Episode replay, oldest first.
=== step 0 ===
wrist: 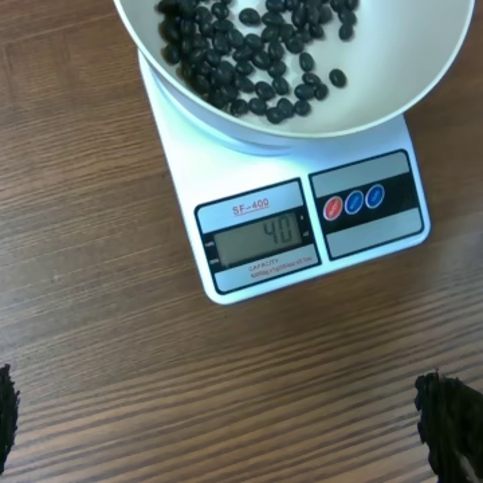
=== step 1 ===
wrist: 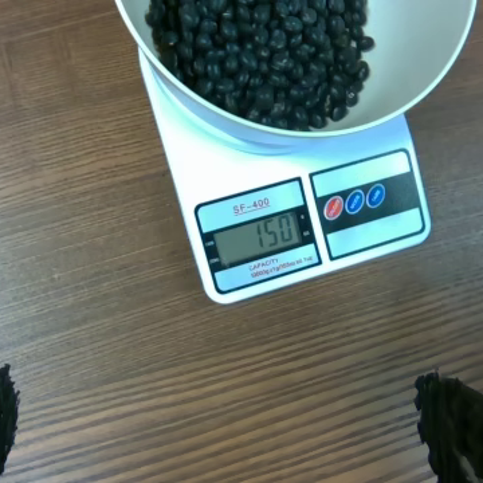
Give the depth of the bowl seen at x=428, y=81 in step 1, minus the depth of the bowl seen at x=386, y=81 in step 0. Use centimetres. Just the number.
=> -3.3
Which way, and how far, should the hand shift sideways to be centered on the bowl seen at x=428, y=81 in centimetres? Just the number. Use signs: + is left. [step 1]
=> -8.9
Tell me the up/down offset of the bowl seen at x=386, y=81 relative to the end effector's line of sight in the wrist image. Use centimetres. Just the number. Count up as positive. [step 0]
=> +4.8
